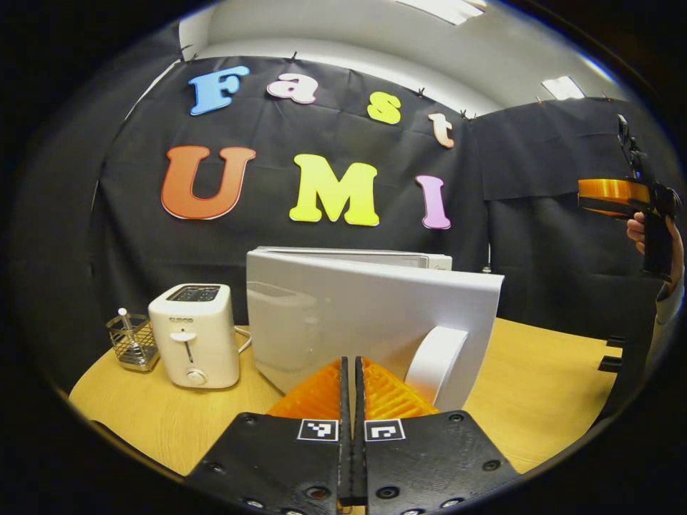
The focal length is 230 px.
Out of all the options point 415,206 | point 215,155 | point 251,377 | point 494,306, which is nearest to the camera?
point 494,306

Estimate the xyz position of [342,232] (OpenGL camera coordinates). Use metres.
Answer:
(-0.004, 0.100, -0.785)

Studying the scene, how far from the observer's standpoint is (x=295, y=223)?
2.371 ft

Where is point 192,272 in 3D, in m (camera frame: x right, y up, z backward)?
(-0.450, -0.047, -0.570)

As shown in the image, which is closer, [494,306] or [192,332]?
[494,306]

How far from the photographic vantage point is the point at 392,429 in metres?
0.059

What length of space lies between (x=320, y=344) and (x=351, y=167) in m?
0.775

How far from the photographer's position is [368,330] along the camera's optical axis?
15.9cm

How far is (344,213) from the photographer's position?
790mm

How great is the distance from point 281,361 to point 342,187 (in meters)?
0.695

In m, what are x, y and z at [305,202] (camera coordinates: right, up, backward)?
(-0.127, 0.210, -0.736)

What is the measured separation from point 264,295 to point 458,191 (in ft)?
3.492

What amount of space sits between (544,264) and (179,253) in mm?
1444

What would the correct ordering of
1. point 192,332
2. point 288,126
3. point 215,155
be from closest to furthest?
point 192,332 → point 215,155 → point 288,126

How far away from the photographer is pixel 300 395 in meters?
0.094

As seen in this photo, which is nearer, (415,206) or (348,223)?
(348,223)

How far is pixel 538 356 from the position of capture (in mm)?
341

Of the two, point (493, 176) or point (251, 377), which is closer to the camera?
point (251, 377)

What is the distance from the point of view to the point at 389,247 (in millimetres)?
841

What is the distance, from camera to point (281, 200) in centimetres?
70.1

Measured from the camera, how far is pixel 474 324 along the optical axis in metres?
0.112

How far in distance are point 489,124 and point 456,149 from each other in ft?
1.232

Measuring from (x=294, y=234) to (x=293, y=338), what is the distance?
53.4 centimetres
